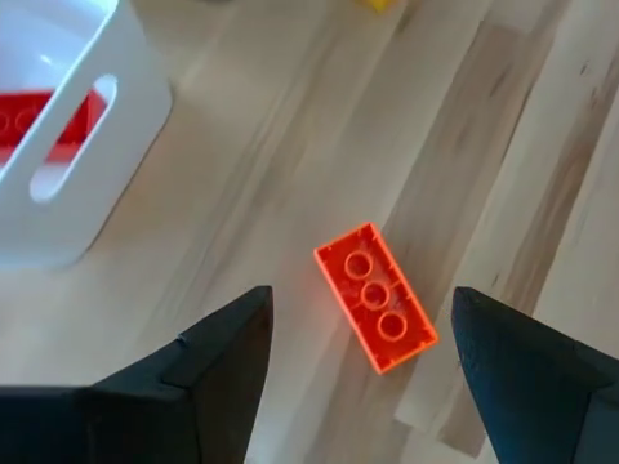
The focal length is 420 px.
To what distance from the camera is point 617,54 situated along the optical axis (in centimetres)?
23.3

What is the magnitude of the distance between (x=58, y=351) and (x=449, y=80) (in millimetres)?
253

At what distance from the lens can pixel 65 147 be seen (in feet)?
0.702

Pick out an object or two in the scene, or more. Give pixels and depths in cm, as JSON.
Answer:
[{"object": "orange-red block", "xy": [375, 297], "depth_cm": 19.2}]

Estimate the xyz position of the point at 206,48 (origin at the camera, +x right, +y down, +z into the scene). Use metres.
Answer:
(-0.059, -0.107, 0.246)

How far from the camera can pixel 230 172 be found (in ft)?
0.752

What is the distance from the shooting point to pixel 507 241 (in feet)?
0.700

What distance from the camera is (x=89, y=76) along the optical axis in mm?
163

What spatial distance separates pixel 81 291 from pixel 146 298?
3.4 centimetres

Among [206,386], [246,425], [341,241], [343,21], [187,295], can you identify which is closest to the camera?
[206,386]

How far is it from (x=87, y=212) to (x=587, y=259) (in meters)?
0.253

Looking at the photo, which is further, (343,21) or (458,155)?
(343,21)

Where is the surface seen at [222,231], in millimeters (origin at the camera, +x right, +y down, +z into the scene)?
(-45, 0, 222)

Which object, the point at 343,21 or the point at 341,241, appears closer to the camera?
the point at 341,241

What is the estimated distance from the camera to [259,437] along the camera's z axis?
0.200 metres

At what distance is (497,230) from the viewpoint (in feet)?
0.705

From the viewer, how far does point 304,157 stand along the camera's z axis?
22.9cm

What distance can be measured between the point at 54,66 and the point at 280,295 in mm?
184
